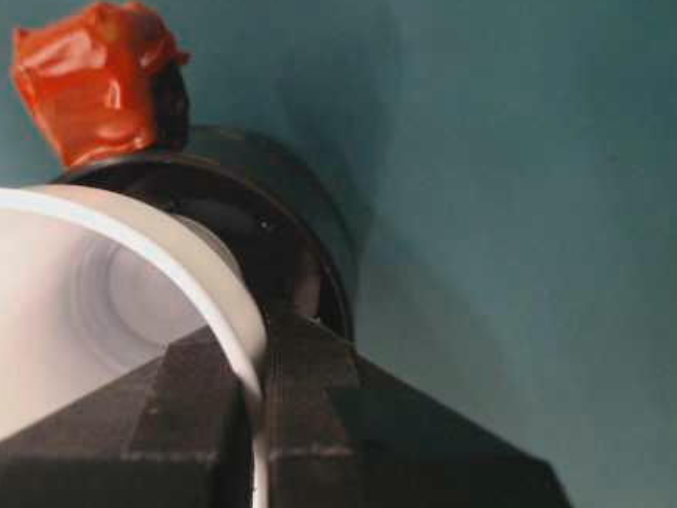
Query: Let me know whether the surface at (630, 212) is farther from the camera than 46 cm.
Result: No
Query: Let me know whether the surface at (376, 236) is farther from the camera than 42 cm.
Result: No
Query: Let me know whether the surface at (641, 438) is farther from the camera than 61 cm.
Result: No
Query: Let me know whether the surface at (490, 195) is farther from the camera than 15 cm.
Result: Yes
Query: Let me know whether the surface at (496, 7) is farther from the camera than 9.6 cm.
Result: Yes
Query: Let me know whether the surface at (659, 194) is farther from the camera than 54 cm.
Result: No
